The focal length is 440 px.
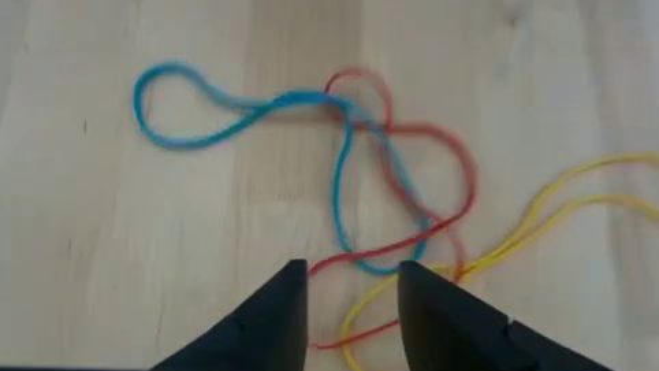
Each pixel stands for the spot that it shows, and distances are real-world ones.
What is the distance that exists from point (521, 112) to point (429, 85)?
0.123 ft

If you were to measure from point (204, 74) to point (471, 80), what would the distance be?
0.11 meters

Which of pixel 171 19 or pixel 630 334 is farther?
pixel 171 19

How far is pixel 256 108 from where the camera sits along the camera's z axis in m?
0.17

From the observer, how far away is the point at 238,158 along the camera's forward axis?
0.17 m

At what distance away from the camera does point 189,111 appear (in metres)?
0.17

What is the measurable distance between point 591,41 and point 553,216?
81mm

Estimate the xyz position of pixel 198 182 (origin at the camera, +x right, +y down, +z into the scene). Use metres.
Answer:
(-0.049, -0.001, 0.163)

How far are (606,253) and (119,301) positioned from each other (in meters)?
0.17

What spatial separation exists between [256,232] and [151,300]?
1.72 inches

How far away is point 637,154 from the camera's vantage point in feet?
0.59

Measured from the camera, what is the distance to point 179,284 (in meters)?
0.15

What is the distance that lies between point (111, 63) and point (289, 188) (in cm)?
9.0

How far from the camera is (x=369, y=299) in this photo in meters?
0.15

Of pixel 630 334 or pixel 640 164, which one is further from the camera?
pixel 640 164

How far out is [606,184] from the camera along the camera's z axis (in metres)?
0.17

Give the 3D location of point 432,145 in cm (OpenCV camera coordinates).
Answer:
(3.9, -1.5, 17.4)

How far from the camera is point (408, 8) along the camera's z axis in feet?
0.64

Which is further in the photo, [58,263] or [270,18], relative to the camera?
[270,18]

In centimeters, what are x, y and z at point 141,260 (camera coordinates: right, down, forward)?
(-6.7, 2.7, 15.2)

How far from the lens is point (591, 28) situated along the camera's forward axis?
197 millimetres
